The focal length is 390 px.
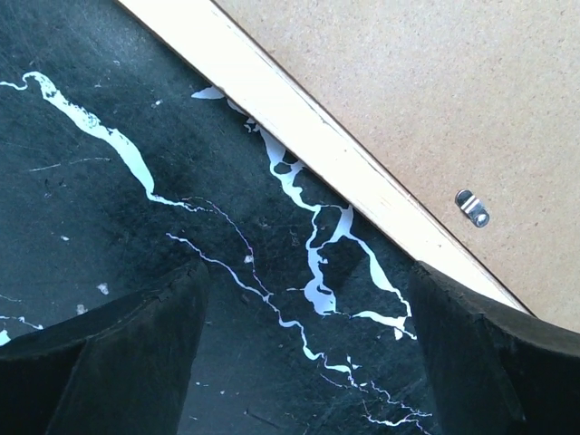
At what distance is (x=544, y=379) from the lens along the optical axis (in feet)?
0.197

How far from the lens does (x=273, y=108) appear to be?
130 millimetres

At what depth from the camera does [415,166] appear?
150mm

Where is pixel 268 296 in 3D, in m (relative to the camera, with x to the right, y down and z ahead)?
(-0.009, 0.033, 0.164)

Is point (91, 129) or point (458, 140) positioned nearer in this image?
point (91, 129)

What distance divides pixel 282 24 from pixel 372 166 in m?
0.056

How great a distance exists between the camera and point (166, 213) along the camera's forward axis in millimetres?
142

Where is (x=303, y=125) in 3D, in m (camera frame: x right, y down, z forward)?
(0.005, -0.031, 0.133)

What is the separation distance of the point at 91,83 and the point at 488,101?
14.1cm

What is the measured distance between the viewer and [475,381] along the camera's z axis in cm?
8.6

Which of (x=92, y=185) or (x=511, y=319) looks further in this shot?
(x=92, y=185)

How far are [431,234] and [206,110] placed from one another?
0.322 feet

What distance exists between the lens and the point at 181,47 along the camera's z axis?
0.392ft

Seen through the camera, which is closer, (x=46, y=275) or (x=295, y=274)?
(x=46, y=275)

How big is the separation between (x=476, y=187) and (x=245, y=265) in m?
0.101

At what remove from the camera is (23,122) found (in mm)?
122

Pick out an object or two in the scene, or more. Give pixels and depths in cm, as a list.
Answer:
- black marbled table (72, 227): 13.5 cm

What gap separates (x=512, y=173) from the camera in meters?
0.162
